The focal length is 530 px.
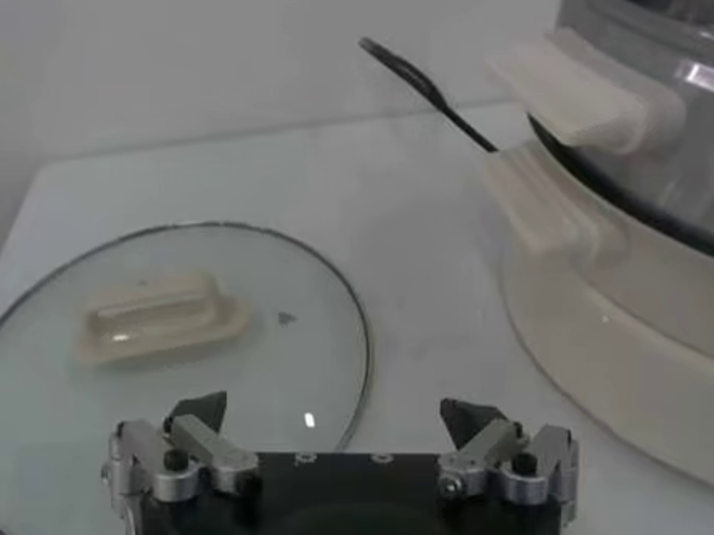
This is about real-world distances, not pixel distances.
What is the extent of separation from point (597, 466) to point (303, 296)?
21.4 cm

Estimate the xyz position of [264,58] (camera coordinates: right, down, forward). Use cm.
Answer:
(-9.4, -21.0, 52.9)

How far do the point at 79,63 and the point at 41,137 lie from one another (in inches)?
3.62

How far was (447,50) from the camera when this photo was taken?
57.2 centimetres

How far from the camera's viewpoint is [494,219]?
0.464 m

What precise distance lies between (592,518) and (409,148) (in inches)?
14.71

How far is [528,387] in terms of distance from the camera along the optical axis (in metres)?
0.342

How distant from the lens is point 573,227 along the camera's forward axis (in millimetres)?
253

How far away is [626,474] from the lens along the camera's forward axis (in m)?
0.300

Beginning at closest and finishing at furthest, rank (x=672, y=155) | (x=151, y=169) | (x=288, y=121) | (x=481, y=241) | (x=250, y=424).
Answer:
(x=672, y=155) < (x=250, y=424) < (x=481, y=241) < (x=151, y=169) < (x=288, y=121)

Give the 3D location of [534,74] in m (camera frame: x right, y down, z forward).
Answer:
(0.074, -0.081, 0.232)

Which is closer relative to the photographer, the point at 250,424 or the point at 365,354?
the point at 250,424

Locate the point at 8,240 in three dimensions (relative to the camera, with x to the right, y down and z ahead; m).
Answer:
(-0.313, -0.025, 0.447)

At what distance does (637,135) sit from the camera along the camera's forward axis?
0.681 feet

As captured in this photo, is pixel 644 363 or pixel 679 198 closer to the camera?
pixel 679 198

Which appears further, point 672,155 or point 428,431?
point 428,431

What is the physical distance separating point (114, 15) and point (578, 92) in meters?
0.433

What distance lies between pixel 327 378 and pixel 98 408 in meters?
0.146

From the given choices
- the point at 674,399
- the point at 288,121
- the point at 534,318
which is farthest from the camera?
the point at 288,121

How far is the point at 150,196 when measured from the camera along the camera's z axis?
0.489m

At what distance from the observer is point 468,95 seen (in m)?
0.615

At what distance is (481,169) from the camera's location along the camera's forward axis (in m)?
0.303

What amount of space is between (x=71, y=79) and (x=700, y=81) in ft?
1.677
